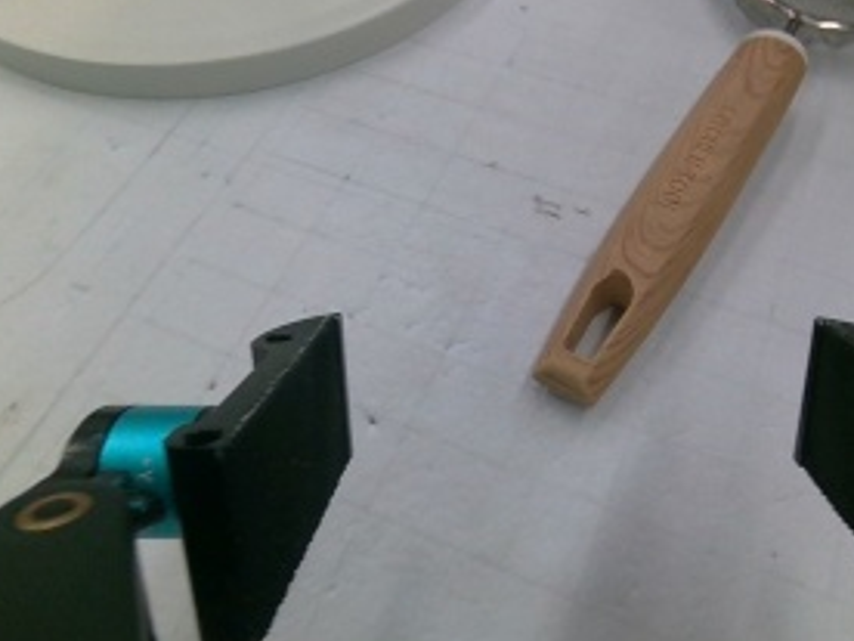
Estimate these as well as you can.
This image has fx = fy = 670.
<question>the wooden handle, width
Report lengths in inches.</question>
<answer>0.9 inches</answer>
